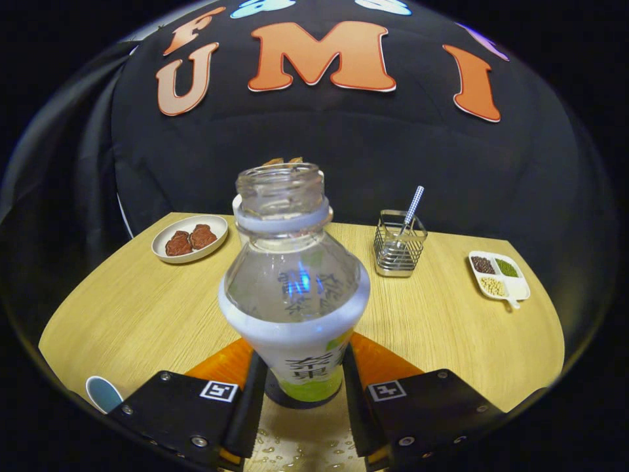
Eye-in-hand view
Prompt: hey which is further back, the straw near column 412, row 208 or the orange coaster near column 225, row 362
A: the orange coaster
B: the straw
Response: B

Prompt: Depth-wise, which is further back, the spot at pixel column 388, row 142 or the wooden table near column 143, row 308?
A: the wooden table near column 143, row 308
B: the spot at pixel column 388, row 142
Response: B

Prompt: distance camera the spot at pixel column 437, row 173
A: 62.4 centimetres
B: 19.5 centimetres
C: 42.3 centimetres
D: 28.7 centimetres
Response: C

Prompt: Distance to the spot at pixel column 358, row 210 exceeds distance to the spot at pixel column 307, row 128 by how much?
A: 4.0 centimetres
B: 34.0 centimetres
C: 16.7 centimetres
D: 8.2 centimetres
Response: D

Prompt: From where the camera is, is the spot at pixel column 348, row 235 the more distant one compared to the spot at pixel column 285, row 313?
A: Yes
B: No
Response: A

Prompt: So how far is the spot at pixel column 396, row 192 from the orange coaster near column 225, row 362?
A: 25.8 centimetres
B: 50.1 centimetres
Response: B

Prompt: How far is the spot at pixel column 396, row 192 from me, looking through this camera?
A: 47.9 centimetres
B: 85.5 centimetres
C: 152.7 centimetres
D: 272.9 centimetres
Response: A

